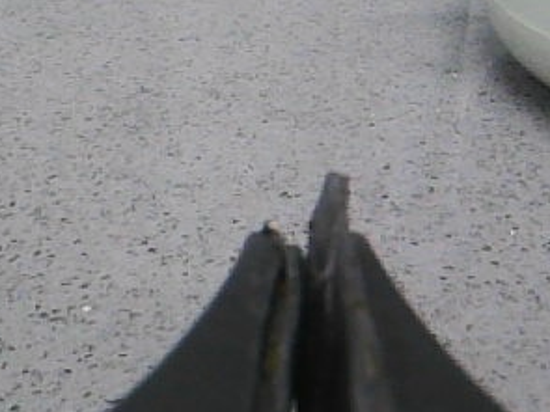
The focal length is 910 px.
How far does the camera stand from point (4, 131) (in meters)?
0.34

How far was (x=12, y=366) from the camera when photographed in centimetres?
23.2

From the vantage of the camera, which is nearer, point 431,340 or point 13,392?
point 431,340

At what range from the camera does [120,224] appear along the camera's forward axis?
0.938 feet

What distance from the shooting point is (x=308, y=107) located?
35.9 centimetres

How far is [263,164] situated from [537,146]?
0.335 feet

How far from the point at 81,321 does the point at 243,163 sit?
0.10m

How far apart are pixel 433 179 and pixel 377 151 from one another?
26 mm

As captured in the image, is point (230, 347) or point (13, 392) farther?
point (13, 392)

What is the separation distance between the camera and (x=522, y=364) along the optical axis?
9.17 inches

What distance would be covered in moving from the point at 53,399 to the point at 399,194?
5.16 inches

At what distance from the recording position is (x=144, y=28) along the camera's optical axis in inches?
16.95

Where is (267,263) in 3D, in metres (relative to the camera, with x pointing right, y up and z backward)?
(-0.001, -0.007, -0.113)

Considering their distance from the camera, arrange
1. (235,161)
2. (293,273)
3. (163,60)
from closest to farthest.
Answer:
(293,273) < (235,161) < (163,60)

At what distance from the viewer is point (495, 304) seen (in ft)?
0.83

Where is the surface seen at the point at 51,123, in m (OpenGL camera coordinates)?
(-0.083, 0.031, -0.343)

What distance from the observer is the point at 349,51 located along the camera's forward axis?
1.343 feet

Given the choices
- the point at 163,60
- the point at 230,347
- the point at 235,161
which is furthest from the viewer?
the point at 163,60

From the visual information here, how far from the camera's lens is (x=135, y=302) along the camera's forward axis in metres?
0.25

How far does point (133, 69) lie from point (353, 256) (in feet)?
0.96

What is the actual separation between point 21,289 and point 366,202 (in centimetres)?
10.9

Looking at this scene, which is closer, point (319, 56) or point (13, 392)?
point (13, 392)

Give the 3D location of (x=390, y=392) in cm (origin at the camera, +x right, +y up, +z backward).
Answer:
(1.0, -1.6, -8.1)
